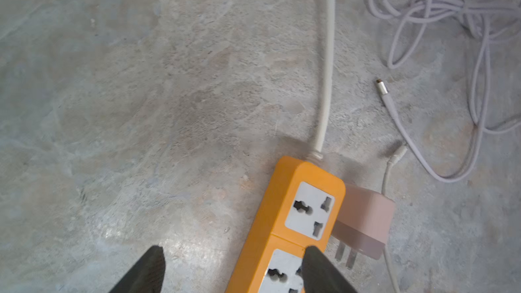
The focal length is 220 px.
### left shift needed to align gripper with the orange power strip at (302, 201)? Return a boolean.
false

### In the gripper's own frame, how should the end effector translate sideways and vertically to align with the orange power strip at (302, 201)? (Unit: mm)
right by 49 mm, down by 29 mm

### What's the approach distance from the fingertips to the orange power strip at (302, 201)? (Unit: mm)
58 mm

